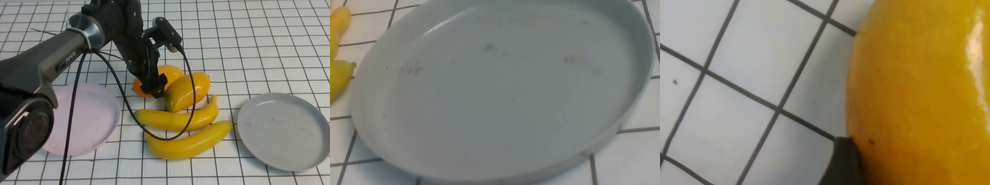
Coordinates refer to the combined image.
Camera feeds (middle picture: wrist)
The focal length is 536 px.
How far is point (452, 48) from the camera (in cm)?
39.2
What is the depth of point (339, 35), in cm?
42.9
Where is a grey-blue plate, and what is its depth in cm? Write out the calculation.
Position in the image: (614, 119)
Edge pixels: (351, 111), (653, 51)
Size in pixels = √((653 − 351)² + (111 − 51)²) = 308 px
True size ≈ 19.1 cm
Distance = focal length × true size ÷ size in pixels = 536 × 19.1 ÷ 308 = 33.2 cm
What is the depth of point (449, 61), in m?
0.382
